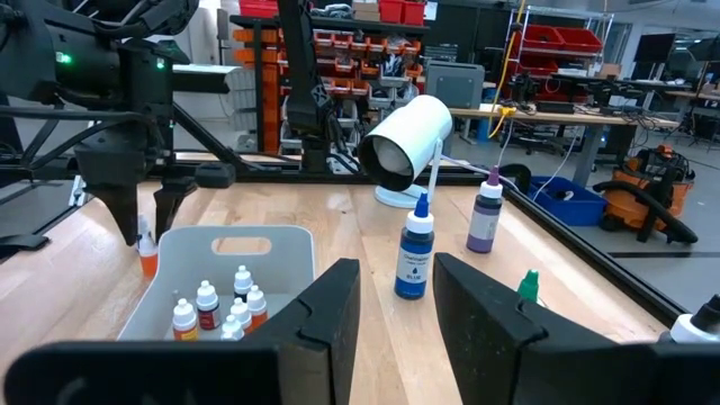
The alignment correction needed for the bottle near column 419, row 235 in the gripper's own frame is 0.044m to the right and 0.098m down.
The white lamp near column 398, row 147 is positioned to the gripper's right.
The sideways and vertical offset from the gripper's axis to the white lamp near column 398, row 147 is 0.040m to the right and 0.052m down.
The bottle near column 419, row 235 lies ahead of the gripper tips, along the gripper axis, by 0.225m.
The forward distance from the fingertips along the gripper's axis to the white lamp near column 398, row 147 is 0.417m.
